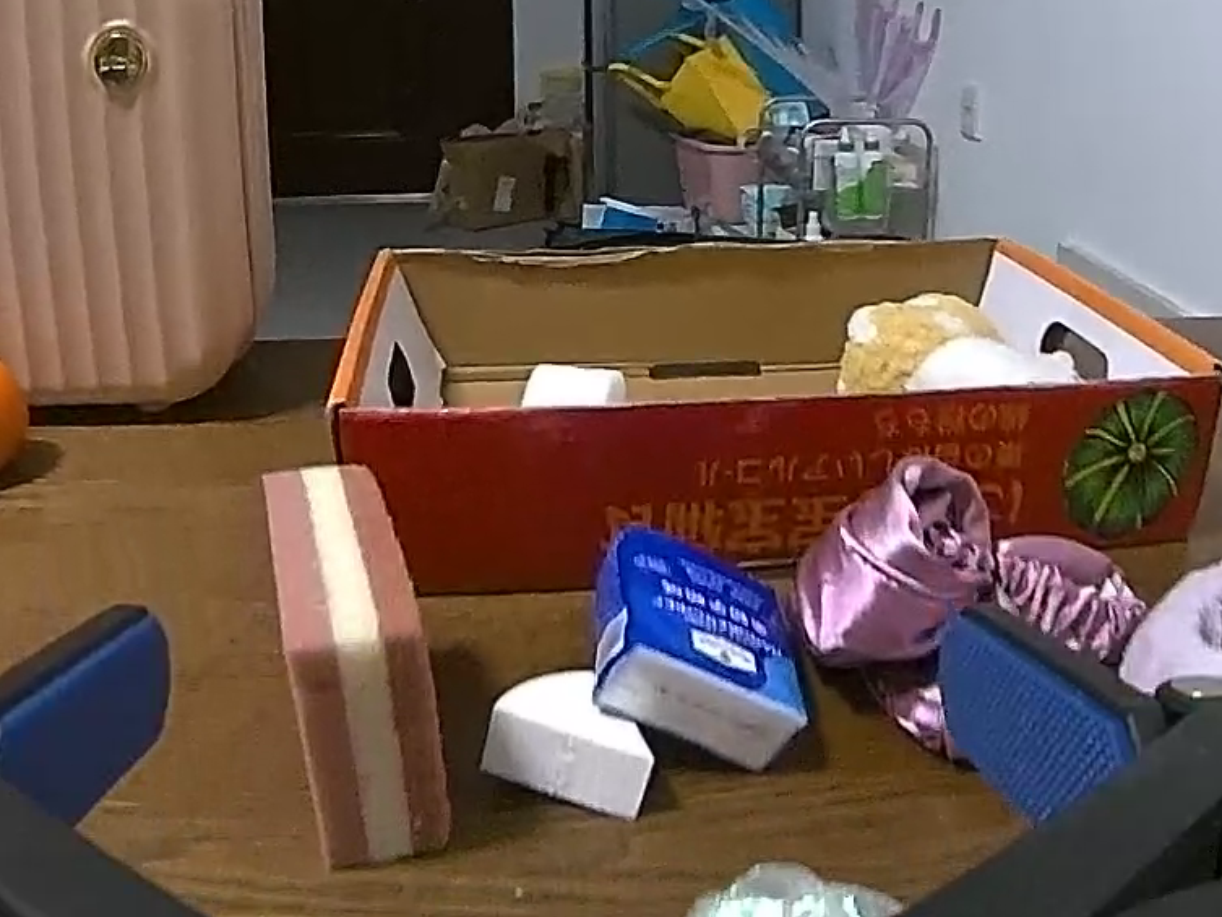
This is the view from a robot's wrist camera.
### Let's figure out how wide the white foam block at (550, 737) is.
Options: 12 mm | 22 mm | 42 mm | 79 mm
42 mm

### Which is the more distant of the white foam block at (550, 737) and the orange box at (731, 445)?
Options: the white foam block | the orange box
the orange box

